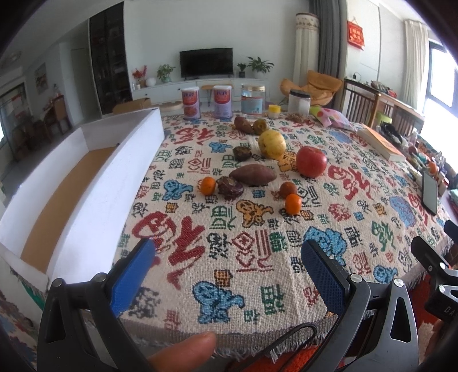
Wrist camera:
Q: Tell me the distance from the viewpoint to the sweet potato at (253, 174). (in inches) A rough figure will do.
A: 12
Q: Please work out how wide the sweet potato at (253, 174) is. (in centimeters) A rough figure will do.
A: 4
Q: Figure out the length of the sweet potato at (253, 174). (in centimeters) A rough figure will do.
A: 9
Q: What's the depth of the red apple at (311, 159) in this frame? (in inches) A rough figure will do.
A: 13
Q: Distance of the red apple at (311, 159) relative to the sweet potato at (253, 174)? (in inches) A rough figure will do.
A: 5
